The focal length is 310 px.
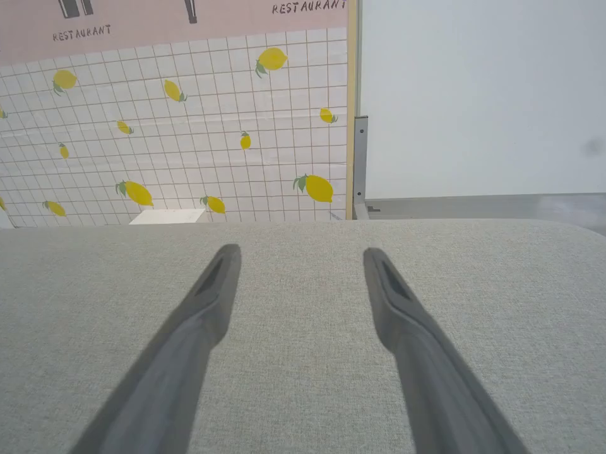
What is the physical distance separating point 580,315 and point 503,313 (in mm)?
67

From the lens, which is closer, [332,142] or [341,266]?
[341,266]

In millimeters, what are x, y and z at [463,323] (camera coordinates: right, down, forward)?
(137, 82, 269)

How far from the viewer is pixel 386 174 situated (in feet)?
3.563

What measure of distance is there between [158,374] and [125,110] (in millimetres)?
988

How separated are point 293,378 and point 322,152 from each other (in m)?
0.723

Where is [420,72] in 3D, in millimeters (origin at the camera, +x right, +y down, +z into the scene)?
(346, -454, 919)

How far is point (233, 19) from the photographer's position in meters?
0.732

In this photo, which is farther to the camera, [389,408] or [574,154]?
[574,154]

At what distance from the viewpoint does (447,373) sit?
6.4 centimetres

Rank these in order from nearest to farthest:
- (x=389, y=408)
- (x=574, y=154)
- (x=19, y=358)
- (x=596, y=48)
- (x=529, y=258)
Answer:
(x=389, y=408)
(x=19, y=358)
(x=529, y=258)
(x=596, y=48)
(x=574, y=154)

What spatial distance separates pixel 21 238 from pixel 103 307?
0.296 metres

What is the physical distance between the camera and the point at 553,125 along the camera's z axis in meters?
0.963

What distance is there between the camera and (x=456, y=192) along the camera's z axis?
3.604 ft

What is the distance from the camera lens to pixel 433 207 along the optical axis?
113.6 centimetres

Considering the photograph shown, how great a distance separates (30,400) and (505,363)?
36.2 cm

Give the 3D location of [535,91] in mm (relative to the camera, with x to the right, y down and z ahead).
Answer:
(687, -400, 920)

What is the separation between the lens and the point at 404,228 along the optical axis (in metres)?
0.418

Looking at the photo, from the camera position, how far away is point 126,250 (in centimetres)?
40.2

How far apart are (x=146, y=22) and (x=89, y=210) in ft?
2.110

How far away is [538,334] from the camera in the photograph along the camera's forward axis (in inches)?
10.15

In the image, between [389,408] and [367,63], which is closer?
[389,408]

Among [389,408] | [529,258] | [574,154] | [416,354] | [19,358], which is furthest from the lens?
[574,154]
